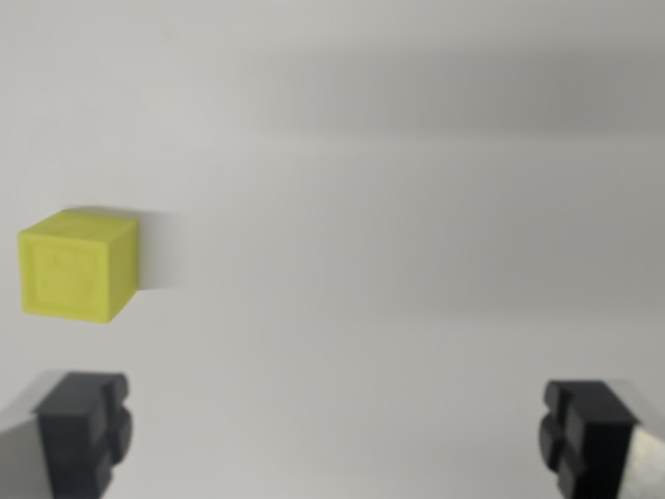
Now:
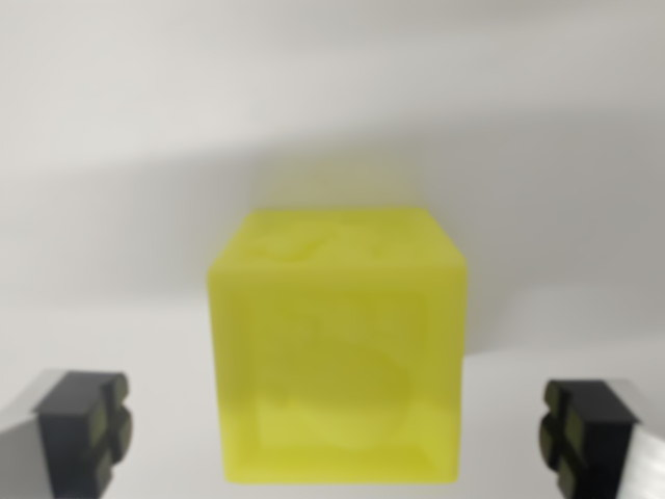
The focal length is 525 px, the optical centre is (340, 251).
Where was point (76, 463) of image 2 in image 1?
on the gripper
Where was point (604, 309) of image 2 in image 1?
[212, 279]
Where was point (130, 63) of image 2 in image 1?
[14, 151]
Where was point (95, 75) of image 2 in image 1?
out of view
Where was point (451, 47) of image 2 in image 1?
[146, 164]
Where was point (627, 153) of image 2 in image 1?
[218, 216]
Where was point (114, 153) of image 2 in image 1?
[4, 185]
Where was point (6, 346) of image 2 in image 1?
out of view
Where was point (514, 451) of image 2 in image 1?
[175, 338]
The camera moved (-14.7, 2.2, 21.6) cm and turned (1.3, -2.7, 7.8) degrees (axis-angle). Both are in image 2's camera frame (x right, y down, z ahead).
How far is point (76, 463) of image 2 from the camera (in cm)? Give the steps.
Same point in image 1: it moves with the camera, so can't triangulate
Estimated depth ≈ 8.8 cm
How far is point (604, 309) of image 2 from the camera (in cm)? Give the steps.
Same point in image 1: (212, 279)
Lens distortion: small
Corrected for the turn = (212, 279) rotated by (-1.3, 2.7, -7.8) degrees = (243, 306)
Disparity in x = 243 − 604 = -361 px
Pixels from centre = 243 − 340 = -97 px
Depth = (focal length × move right − pixels from centre × move ahead) ÷ disparity = (525 × (-14.7) − (-97) × 21.6) ÷ (-361) = (-7717.5 − (-2095.2)) ÷ (-361) = -5622.3 ÷ (-361) = 15.6 cm
